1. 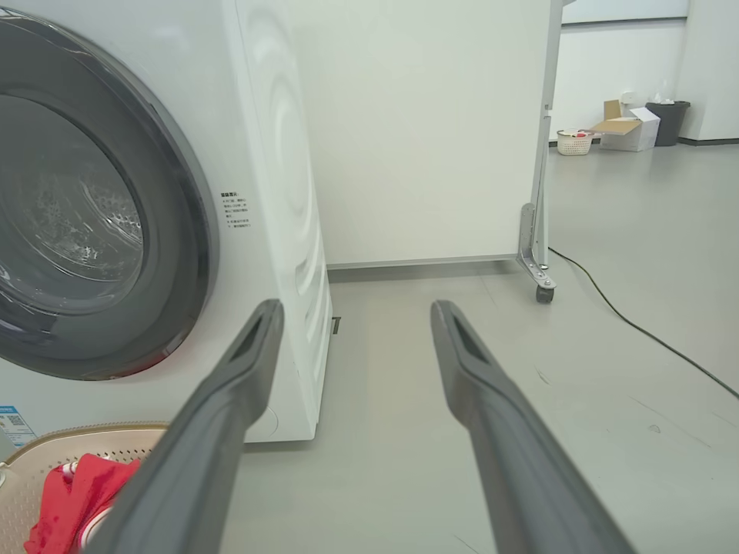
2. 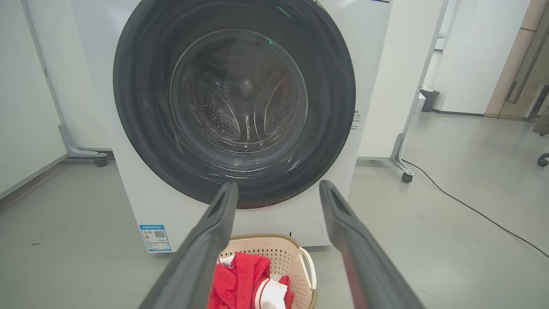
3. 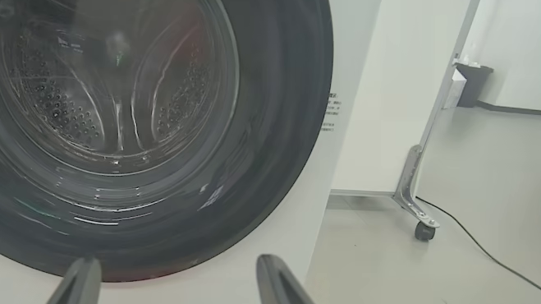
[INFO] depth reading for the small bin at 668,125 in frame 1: 2748 mm
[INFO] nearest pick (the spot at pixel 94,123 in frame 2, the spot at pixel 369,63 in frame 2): the spot at pixel 369,63 in frame 2
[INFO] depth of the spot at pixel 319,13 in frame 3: 365 mm
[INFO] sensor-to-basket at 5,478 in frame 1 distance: 479 mm
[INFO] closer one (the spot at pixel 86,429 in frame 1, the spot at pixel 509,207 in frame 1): the spot at pixel 86,429 in frame 1
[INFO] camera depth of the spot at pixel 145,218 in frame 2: 532 mm
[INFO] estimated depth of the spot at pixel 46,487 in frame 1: 486 mm
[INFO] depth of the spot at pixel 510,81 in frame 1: 950 mm
